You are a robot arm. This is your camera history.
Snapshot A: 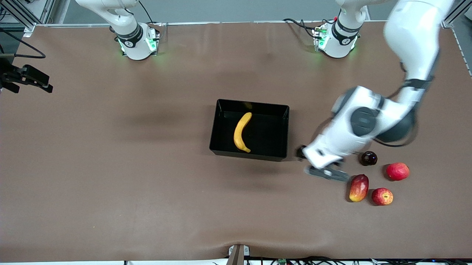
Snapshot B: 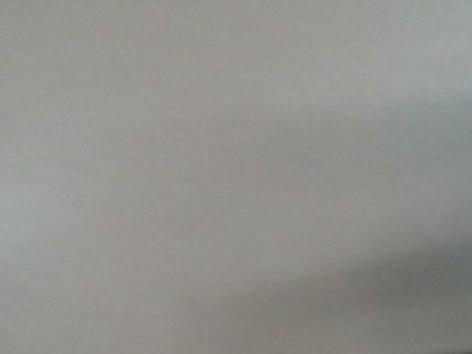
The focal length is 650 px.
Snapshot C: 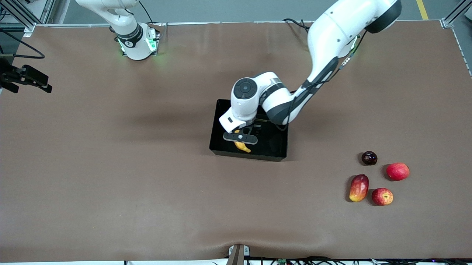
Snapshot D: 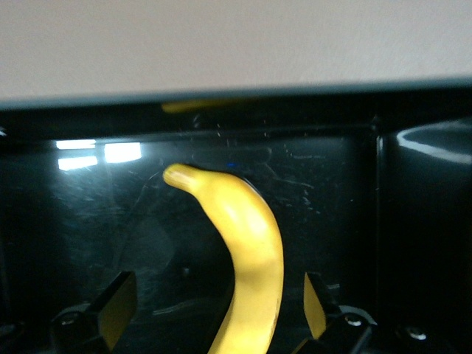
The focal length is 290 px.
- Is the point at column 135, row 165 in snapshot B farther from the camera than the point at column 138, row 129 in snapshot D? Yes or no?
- Yes
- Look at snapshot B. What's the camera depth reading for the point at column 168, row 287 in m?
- 0.345 m
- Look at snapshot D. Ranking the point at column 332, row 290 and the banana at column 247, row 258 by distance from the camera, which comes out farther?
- The point at column 332, row 290
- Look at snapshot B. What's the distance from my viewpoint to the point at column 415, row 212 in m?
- 0.352 m
